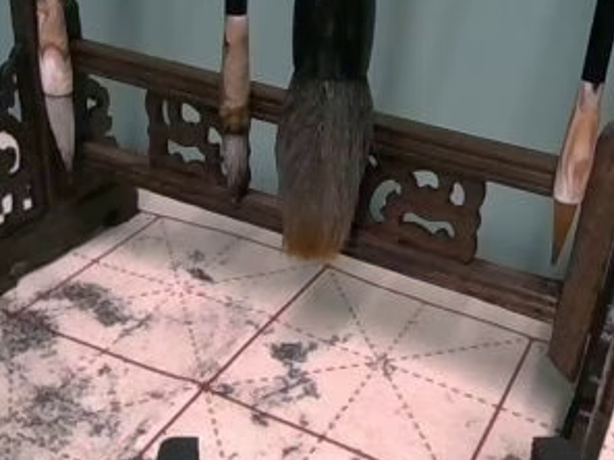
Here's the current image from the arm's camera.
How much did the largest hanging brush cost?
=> The photo can't show what the brush cost.
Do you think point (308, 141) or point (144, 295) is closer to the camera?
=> Point (308, 141) is the nearer one.
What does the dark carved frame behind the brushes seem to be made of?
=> Dark wood
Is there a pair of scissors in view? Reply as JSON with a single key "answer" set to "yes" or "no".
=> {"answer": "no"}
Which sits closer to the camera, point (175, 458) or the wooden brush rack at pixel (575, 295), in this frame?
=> Going with point (175, 458).
